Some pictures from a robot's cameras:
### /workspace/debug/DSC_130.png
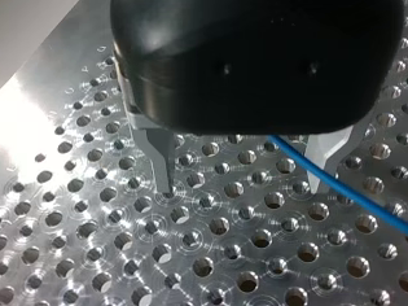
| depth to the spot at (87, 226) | 0.192 m |
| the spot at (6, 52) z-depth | 0.296 m |
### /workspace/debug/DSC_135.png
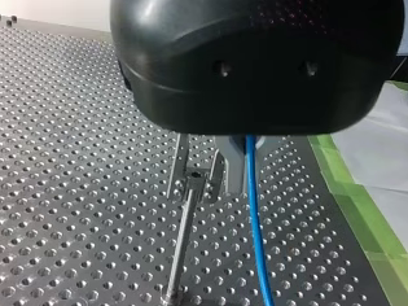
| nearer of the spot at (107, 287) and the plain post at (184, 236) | The plain post at (184, 236) |
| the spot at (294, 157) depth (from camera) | 0.526 m |
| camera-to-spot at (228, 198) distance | 0.427 m |
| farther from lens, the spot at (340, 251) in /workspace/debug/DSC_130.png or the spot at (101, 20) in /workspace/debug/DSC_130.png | The spot at (101, 20) in /workspace/debug/DSC_130.png |
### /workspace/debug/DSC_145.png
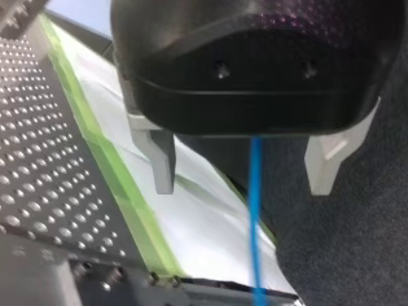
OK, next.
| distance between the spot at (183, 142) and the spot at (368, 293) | 0.487 m |
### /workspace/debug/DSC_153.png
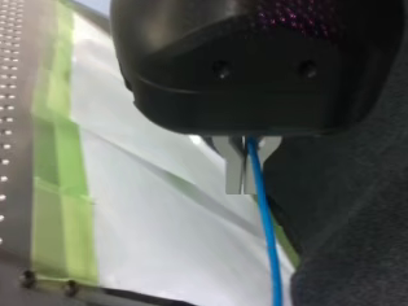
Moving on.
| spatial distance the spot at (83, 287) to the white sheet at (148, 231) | 0.116 m |
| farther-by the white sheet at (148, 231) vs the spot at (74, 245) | 0.086 m |
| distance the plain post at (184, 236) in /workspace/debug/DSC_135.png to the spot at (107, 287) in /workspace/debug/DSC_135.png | 0.092 m |
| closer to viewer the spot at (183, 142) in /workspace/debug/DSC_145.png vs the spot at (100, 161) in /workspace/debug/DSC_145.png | The spot at (100, 161) in /workspace/debug/DSC_145.png |
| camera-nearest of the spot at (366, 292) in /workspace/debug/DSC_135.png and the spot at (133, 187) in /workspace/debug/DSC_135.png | The spot at (366, 292) in /workspace/debug/DSC_135.png |
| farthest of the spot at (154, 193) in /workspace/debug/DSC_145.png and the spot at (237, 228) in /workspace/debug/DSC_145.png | The spot at (237, 228) in /workspace/debug/DSC_145.png |
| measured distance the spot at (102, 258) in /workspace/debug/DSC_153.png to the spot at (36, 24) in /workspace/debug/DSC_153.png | 0.402 m |
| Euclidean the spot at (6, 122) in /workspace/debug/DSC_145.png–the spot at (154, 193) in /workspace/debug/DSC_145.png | 0.181 m |
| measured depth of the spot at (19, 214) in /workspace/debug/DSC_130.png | 0.203 m |
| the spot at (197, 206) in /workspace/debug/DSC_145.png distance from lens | 0.550 m |
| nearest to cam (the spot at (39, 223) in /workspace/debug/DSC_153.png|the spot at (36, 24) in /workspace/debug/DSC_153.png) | The spot at (39, 223) in /workspace/debug/DSC_153.png |
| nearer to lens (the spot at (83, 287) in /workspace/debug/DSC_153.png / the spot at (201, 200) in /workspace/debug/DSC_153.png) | The spot at (83, 287) in /workspace/debug/DSC_153.png |
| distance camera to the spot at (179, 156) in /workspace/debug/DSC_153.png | 0.612 m |
